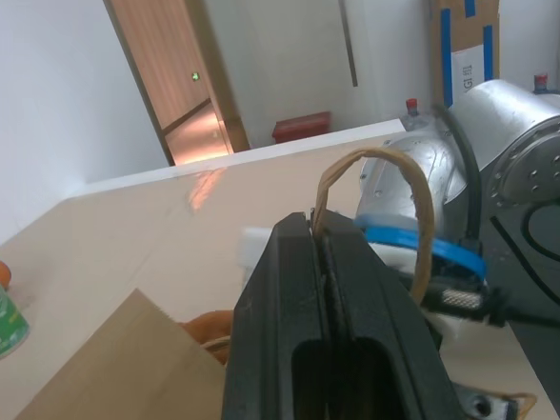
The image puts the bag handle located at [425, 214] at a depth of 0.087m.
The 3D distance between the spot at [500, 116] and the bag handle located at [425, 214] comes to 0.166m.
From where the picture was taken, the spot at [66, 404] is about 0.145m away.
